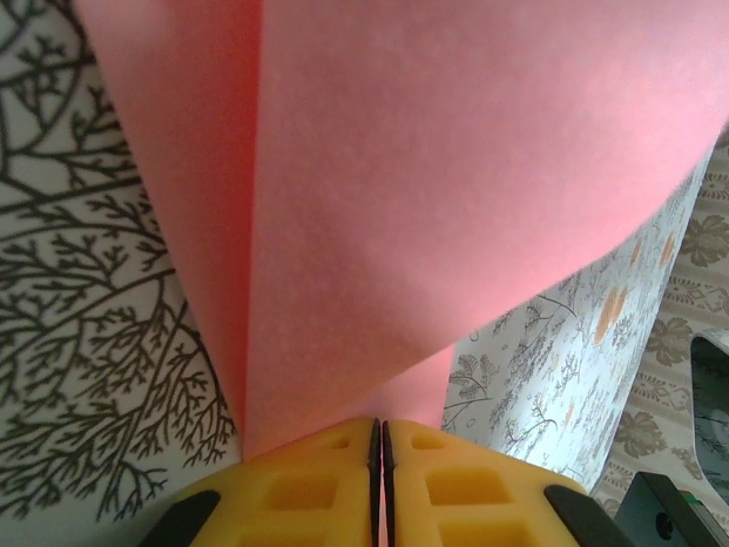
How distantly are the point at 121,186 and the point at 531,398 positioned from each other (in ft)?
0.637

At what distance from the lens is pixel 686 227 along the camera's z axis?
0.532m

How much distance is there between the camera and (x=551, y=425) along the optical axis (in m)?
0.253

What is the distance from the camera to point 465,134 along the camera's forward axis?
79 mm

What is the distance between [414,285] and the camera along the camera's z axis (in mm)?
85

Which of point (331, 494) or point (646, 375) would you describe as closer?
point (331, 494)

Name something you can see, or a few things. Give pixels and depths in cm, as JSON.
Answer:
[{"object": "sheet", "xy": [463, 166], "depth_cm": 8.1}]

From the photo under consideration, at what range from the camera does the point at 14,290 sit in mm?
43

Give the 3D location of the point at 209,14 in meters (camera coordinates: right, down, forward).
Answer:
(-0.016, -0.027, 0.048)

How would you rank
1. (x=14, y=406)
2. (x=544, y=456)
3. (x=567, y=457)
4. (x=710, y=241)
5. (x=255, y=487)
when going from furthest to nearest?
(x=710, y=241) > (x=567, y=457) > (x=544, y=456) > (x=255, y=487) > (x=14, y=406)

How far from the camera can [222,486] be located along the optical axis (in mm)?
66

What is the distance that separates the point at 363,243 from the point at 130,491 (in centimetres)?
4.7

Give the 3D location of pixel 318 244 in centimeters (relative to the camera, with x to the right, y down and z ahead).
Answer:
(-0.7, -0.4, 6.8)

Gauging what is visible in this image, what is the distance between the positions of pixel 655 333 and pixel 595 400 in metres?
0.315

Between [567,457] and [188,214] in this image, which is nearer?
[188,214]

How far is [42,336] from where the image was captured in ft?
0.150

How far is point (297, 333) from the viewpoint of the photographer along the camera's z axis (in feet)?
0.236

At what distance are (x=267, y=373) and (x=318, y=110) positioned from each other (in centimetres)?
3.9
